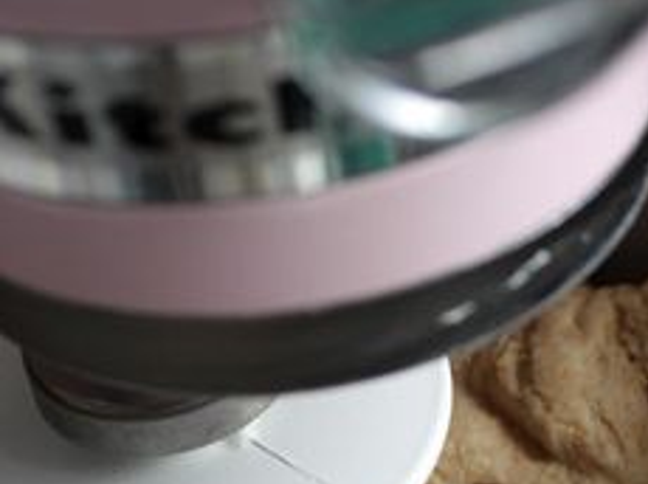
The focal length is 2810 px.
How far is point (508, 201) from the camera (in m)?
0.443
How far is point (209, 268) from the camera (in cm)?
43.9
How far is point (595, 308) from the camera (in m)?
0.649
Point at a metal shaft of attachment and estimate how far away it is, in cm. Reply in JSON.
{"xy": [133, 415], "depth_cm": 52.7}
